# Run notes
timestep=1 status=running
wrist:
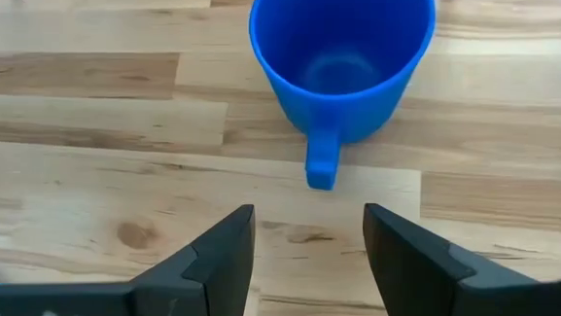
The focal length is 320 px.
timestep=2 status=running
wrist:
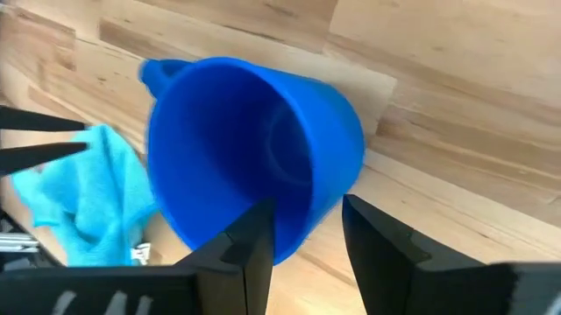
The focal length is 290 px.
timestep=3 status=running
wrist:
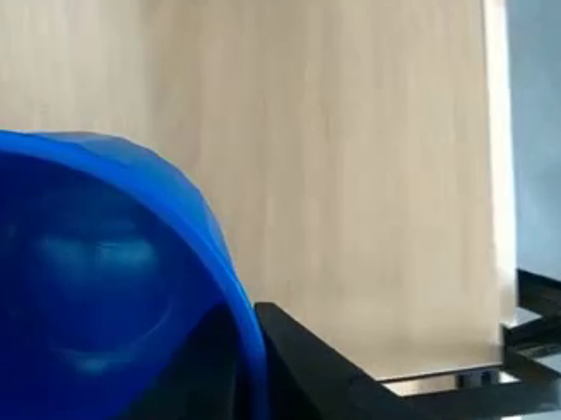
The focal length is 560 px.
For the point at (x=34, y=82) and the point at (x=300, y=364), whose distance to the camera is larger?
the point at (x=34, y=82)
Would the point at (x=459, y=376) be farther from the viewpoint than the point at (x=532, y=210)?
nope
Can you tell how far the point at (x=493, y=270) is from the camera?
approximately 8.6 inches
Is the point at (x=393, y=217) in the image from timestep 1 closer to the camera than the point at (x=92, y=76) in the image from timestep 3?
yep
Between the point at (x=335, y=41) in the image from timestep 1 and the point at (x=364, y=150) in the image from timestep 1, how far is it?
approximately 3.1 inches
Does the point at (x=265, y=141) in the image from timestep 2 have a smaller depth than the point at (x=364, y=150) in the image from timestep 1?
yep
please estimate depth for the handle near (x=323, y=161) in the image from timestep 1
approximately 5.9 inches
